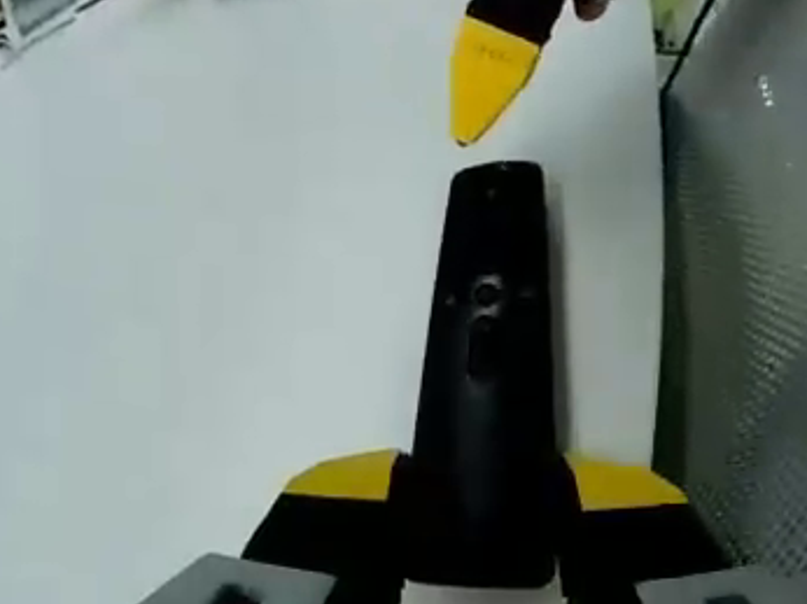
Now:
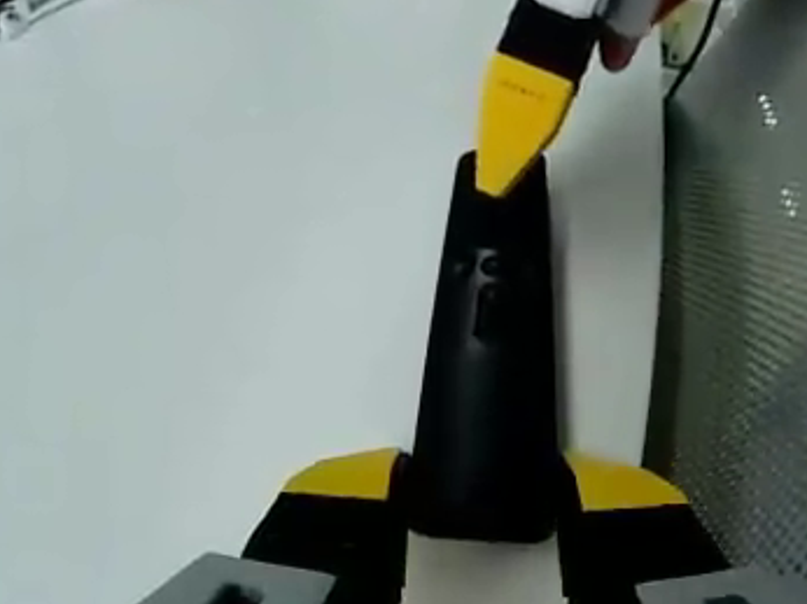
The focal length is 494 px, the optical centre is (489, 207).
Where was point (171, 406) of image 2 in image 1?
[172, 435]
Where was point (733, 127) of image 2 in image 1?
[732, 112]
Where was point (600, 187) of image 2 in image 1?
[597, 184]
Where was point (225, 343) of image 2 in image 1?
[222, 368]
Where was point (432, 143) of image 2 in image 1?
[423, 149]
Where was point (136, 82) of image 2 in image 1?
[126, 105]
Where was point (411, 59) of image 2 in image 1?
[399, 63]
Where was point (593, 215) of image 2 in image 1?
[591, 214]
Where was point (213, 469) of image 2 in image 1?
[217, 497]
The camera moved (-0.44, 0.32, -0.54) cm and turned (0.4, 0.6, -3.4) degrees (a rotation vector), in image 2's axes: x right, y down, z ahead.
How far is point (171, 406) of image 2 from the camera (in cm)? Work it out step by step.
Same point in image 1: (172, 435)
Lens distortion: too large to triangulate
Depth ≈ 12.6 cm
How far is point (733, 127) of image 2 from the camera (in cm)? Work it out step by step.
Same point in image 1: (732, 112)
Lens distortion: too large to triangulate
Depth ≈ 20.1 cm
